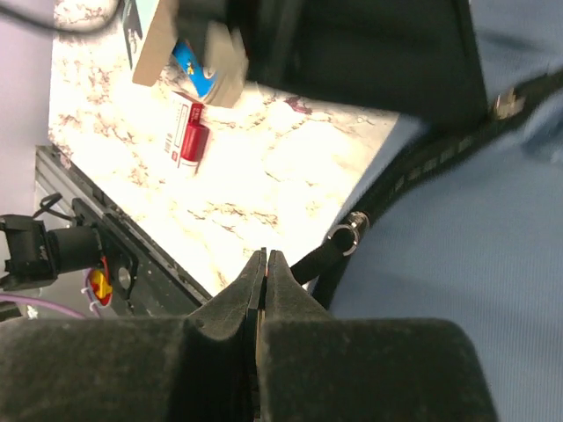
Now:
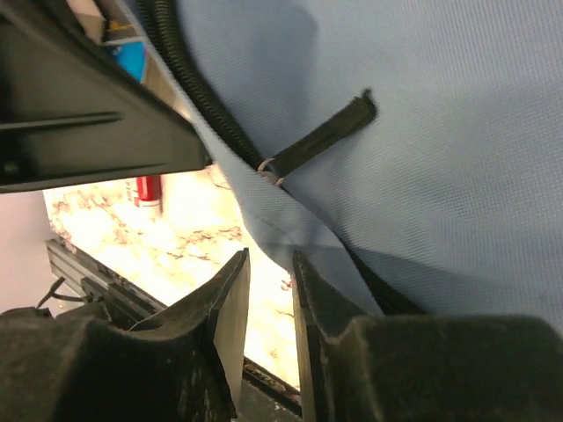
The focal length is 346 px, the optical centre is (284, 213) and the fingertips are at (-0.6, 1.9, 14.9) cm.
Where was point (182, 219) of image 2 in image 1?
[216, 187]
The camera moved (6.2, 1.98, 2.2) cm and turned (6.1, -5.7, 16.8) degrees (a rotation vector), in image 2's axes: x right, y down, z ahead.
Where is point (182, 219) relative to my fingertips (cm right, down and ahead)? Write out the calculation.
Match in image 1: (216, 187)
Lens distortion: small
Corrected for the turn = (216, 187) rotated by (-6.1, 5.7, -16.8) degrees = (252, 239)
Parallax in x = 252 - 182 = 70 px
Pixels from centre = 252 - 284 = -32 px
Depth = (focal length * move right - pixels from centre * move ahead) / parallax = (346 * 6.2 - (-32) * 2.2) / 70 = (2145.2 - (-70.4)) / 70 = 2215.6 / 70 = 31.7 cm
Right of the camera = (x - centre x) * depth / focal length = (182 - 284) * 31.7 / 346 = -9.3 cm
Down from the camera = (y - centre y) * depth / focal length = (219 - 213) * 31.7 / 346 = 0.5 cm
Offset = (right, down, depth) - fingertips = (-9.3, 0.5, 31.7) - (-0.6, 1.9, 14.9) = (-8.7, -1.4, 16.8) cm
Would the fingertips close on that exact spot? no
